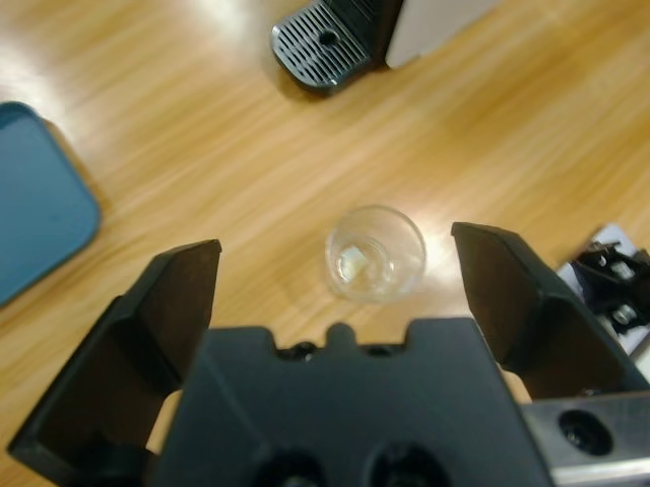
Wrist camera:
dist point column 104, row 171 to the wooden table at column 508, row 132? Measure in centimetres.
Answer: 41.2 centimetres
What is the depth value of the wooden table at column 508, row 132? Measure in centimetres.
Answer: 32.6 centimetres
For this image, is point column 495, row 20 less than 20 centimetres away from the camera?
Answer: No
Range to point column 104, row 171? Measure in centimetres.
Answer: 28.3 centimetres
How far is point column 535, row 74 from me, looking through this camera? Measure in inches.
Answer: 13.3 inches
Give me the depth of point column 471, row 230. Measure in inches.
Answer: 4.1 inches
